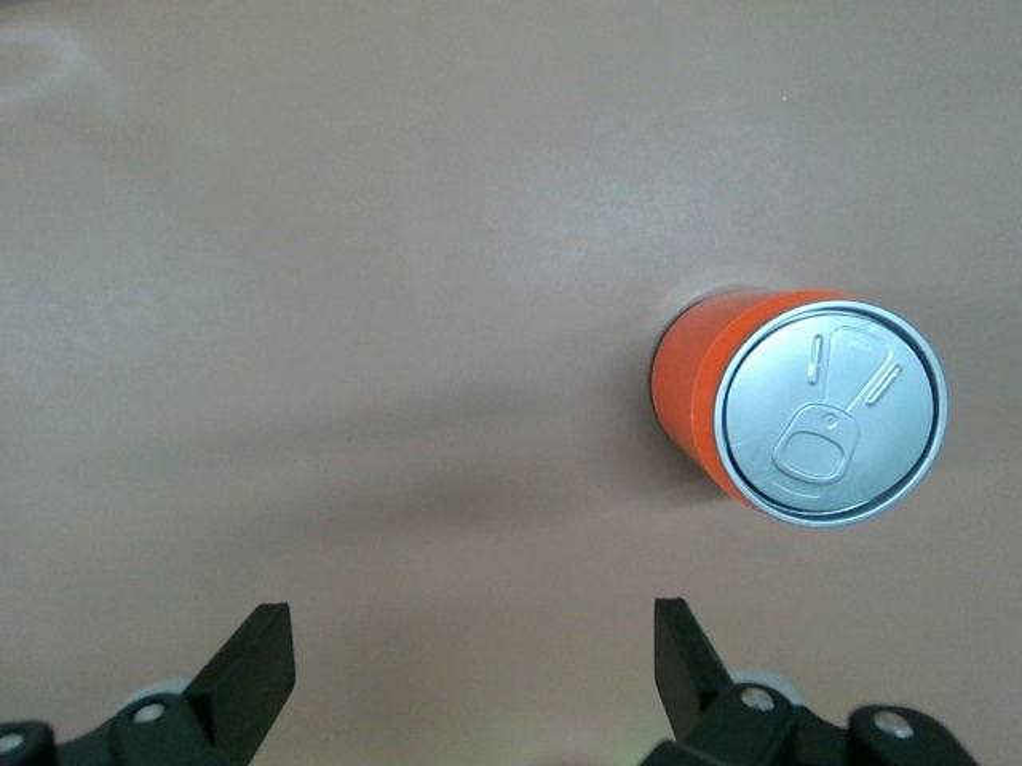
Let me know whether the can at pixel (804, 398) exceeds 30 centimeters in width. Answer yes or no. no
